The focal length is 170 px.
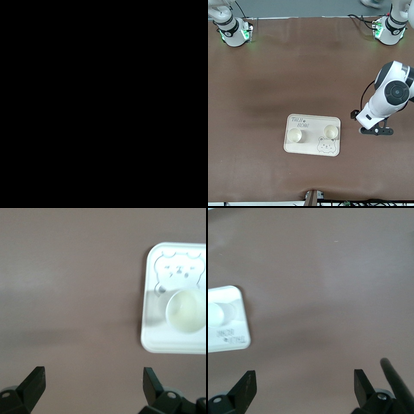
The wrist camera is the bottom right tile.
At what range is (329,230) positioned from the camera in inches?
19.66

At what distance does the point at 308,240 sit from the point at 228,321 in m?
0.372

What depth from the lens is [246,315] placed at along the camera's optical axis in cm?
57.9

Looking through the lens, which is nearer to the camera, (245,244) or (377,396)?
(377,396)

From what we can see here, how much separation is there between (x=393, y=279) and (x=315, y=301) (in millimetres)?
244

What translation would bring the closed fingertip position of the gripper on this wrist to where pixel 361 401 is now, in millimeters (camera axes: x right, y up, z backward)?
(44, -8, 40)

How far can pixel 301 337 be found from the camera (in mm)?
558

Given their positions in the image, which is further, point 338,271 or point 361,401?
point 338,271

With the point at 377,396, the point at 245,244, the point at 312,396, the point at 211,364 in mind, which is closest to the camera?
the point at 377,396

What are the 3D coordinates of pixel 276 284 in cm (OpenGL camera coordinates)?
(-11.4, 8.5, -54.8)

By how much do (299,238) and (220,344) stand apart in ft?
1.513

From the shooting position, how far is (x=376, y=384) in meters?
0.540

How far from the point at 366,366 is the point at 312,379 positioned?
188mm

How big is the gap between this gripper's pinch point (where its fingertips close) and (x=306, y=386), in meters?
0.464

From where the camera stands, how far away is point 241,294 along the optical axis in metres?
0.568

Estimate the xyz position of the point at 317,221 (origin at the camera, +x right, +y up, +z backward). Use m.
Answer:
(0.022, 0.271, -0.501)

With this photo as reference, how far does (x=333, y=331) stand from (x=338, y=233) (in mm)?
304

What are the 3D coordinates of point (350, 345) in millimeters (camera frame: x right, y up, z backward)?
(131, -111, -536)

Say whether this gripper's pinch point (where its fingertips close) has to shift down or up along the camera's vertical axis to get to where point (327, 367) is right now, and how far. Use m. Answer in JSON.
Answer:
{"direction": "down", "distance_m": 0.130}

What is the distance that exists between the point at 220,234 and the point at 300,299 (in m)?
0.344

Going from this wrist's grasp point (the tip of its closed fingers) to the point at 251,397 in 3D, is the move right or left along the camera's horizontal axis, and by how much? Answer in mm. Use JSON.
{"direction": "left", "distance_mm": 44}

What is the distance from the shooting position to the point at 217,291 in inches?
22.85

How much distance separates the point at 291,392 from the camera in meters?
0.592

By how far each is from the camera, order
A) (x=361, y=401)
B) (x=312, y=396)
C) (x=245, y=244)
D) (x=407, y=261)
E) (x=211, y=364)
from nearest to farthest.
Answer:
1. (x=361, y=401)
2. (x=407, y=261)
3. (x=245, y=244)
4. (x=312, y=396)
5. (x=211, y=364)

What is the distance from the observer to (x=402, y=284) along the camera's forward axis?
1.597ft

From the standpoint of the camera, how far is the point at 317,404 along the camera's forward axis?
58.2cm

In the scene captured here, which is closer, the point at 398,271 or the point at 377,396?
the point at 377,396
